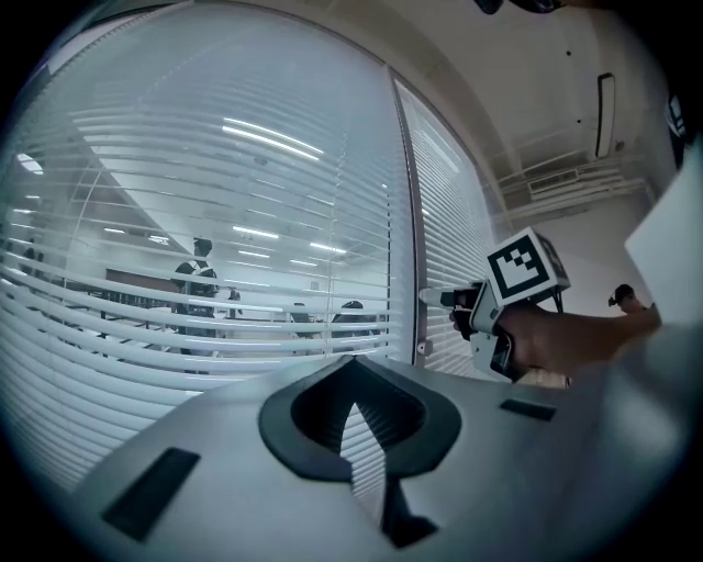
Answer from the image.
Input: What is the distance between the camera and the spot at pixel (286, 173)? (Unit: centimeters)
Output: The camera is 19.0cm from the spot at pixel (286, 173).
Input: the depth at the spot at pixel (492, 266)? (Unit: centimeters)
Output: Somewhere near 14.9cm.
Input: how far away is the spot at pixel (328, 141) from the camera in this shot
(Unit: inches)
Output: About 9.1in.
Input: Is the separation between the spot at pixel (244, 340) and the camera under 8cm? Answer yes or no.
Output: no
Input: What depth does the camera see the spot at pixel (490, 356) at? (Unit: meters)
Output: Looks like 0.150m.
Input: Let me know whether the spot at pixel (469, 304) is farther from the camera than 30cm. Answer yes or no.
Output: no
